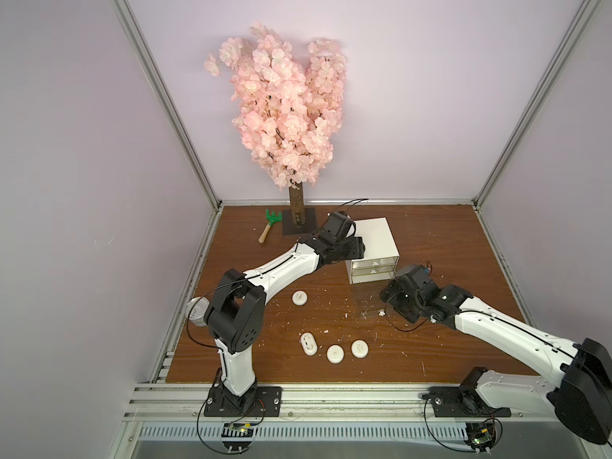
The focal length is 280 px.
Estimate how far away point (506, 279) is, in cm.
102.6
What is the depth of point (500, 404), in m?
0.59
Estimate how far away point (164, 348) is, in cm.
90.1
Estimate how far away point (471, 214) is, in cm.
120.5
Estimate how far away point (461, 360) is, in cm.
83.4
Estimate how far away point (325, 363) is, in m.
0.81
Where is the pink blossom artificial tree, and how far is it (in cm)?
(288, 114), 66.6 cm
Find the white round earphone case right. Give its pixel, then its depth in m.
(360, 347), 0.820 m
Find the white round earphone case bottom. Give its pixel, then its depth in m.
(335, 353), 0.812 m
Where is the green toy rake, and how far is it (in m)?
(272, 218), 1.186 m
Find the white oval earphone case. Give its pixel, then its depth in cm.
(309, 343), 83.0 cm
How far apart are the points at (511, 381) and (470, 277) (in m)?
0.46
